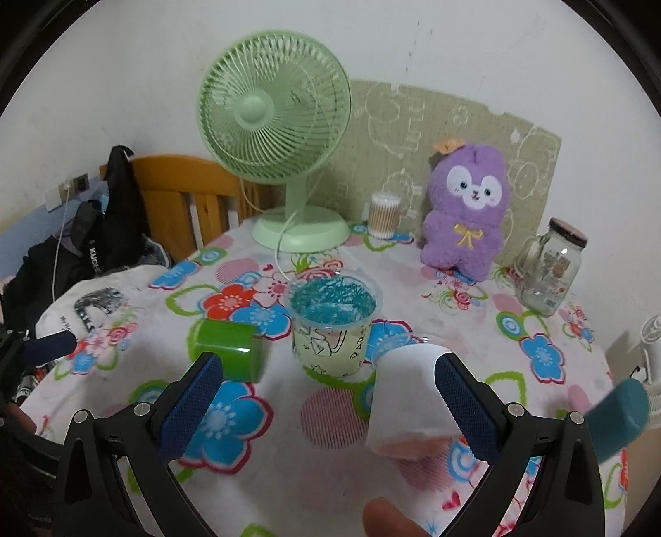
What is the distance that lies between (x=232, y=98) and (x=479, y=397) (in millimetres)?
358

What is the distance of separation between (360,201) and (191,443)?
1.550 feet

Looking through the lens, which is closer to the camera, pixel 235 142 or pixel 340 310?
pixel 340 310

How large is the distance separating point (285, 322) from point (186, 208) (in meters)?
0.599

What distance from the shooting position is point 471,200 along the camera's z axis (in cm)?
31.9

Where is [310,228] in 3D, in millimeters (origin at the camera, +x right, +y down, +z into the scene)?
(-31, -89, 414)

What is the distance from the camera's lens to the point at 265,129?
0.835 ft

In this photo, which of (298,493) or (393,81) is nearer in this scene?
(298,493)

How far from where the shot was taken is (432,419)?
12.7cm

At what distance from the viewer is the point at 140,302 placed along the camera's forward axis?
0.269m

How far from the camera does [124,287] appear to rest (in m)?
0.435

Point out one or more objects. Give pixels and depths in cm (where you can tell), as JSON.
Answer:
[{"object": "jar", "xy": [549, 269]}, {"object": "tub", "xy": [330, 326], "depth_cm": 17.3}, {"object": "tipped white cup", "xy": [408, 399], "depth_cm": 14.3}, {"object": "bottle", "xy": [617, 417]}, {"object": "fan", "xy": [274, 124], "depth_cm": 25.1}, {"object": "plush", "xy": [466, 211], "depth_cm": 32.2}]

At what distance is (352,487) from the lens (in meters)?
0.136

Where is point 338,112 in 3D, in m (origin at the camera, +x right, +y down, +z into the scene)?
(0.011, -0.197, 0.249)

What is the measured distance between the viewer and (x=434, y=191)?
35.8 centimetres

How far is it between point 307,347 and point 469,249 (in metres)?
0.285

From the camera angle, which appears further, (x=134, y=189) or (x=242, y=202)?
(x=134, y=189)

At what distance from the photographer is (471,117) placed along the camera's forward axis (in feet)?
1.036
